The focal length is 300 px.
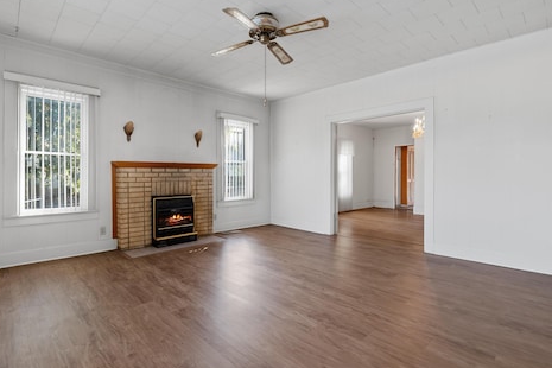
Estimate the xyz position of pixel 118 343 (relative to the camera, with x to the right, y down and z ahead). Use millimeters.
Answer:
(-1139, 1144, 2106)

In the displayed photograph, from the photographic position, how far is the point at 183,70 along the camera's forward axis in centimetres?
494

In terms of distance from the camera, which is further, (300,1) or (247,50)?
(247,50)

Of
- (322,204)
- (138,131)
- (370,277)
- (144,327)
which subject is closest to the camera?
(144,327)

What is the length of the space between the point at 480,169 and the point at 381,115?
1758mm

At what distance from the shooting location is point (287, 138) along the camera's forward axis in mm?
6833

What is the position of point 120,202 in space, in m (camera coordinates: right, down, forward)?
(-2.49, 0.29, 4.65)

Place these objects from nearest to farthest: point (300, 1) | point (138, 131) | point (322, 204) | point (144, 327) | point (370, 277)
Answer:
point (144, 327), point (300, 1), point (370, 277), point (138, 131), point (322, 204)

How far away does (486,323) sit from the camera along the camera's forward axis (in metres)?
2.48

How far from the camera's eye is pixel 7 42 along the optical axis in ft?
12.1

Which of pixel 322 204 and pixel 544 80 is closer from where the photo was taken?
pixel 544 80

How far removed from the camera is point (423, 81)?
4671 millimetres

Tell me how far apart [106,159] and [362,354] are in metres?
4.44

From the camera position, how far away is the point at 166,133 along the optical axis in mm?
5333

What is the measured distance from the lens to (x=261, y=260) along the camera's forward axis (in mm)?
4184

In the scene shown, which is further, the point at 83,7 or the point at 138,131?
the point at 138,131

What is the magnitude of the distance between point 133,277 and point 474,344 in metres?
3.37

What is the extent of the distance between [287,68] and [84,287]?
162 inches

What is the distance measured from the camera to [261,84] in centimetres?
574

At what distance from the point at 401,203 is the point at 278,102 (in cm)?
633

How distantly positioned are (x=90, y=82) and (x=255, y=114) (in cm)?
339

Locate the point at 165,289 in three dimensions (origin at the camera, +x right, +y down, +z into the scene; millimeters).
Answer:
(-1182, 1112, 3124)

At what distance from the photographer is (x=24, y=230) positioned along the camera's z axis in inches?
152
